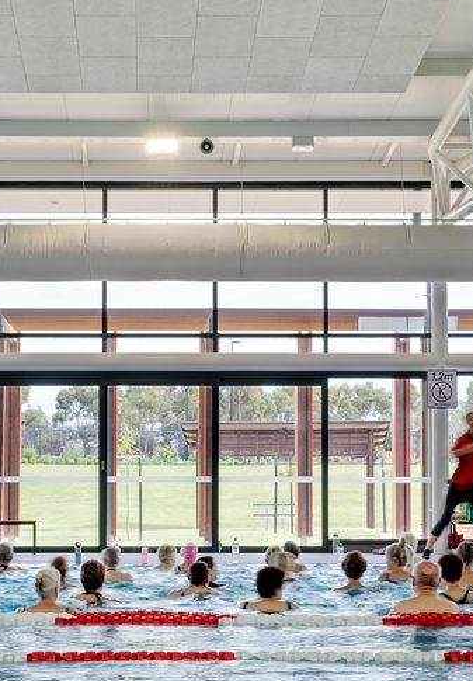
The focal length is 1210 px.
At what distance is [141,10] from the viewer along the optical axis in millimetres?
9267

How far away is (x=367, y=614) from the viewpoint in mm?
10763

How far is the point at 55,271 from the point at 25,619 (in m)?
4.72

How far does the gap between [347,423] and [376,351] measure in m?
1.08

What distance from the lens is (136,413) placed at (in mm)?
16633

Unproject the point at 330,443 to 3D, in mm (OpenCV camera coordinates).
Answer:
(1301, 1432, 16910)

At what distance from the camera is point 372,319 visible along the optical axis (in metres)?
17.1

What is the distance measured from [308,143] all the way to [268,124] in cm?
59

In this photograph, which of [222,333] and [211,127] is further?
[222,333]

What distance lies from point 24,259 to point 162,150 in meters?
2.75

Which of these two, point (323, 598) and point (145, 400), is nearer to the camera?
point (323, 598)

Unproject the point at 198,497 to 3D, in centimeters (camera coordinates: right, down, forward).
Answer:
(-53, 219, 1673)

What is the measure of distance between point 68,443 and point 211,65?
747 cm

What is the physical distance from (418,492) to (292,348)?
2665mm

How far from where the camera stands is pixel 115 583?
12.1 meters

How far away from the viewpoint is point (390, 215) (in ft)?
57.3

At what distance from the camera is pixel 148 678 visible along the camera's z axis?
791cm

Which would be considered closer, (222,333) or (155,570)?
(155,570)

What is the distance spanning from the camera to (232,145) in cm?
1634

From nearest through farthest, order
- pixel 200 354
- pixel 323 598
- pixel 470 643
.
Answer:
pixel 470 643, pixel 323 598, pixel 200 354

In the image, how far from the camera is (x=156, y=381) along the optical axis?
16519 millimetres

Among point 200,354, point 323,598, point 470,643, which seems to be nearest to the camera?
point 470,643

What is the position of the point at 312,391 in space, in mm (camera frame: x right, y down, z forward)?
(1045, 709, 16910)
